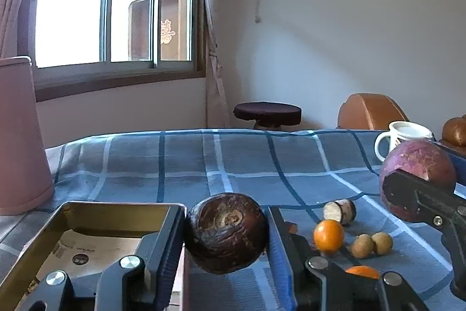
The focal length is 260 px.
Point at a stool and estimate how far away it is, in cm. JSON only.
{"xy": [267, 114], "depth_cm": 216.5}
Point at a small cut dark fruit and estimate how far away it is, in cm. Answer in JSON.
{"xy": [340, 211], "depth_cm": 28.7}
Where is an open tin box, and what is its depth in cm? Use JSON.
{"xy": [85, 227], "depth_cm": 27.1}
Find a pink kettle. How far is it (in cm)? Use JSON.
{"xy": [0, 135], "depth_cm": 26.5}
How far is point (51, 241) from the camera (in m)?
0.218
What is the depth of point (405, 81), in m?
2.051
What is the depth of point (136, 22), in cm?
165.4
